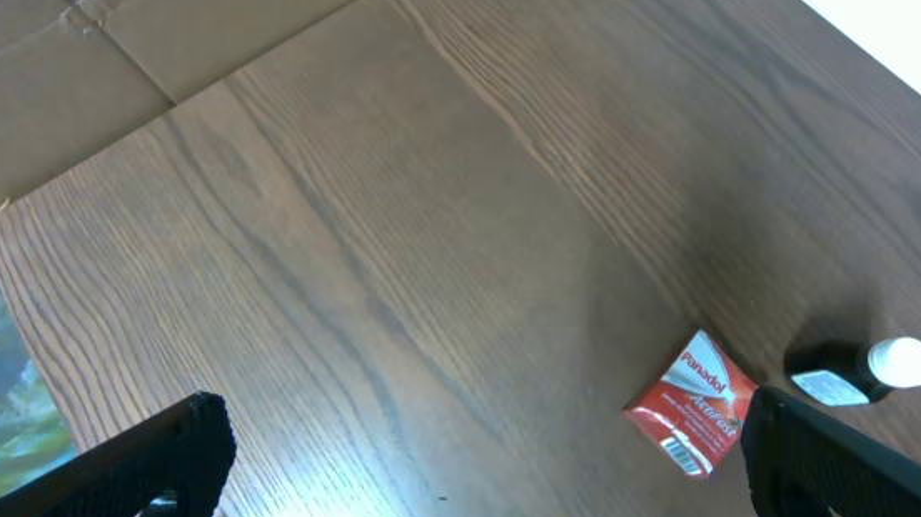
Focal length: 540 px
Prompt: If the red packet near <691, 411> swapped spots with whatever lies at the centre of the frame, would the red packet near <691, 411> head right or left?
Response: left

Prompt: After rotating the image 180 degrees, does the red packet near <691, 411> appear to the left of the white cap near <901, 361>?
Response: no

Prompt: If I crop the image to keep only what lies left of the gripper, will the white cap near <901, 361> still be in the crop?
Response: no

